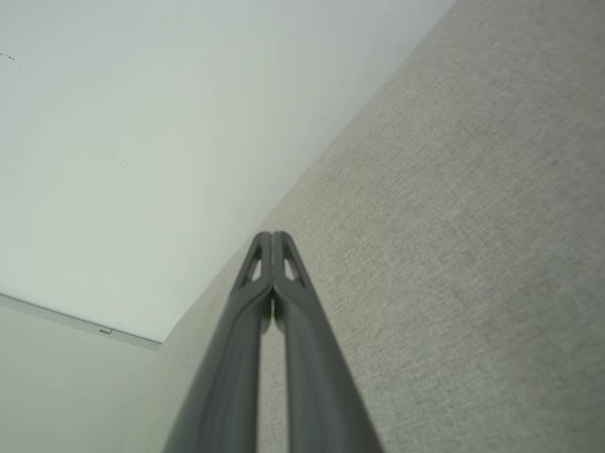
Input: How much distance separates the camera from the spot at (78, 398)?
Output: ~828 mm.
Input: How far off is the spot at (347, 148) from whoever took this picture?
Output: ~359 mm.
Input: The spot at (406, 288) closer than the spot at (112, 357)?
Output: Yes.
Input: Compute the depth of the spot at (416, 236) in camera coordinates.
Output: ~211 mm.
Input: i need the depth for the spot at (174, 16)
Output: ~466 mm.
